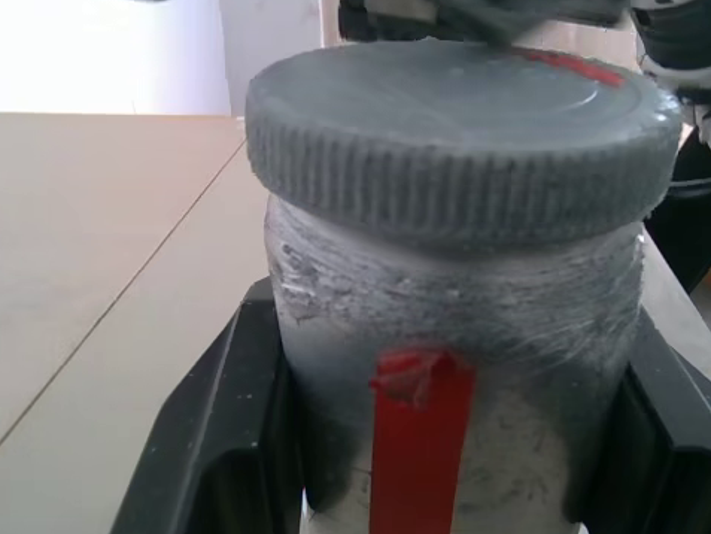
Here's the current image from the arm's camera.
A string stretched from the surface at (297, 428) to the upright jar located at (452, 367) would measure 2.4 centimeters.
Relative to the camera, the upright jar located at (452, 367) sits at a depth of 5.8 centimeters.
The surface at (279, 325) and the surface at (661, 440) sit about 4.3 centimeters from each other.
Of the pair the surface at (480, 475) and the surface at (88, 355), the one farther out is the surface at (88, 355).
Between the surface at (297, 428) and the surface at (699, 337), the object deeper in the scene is the surface at (699, 337).
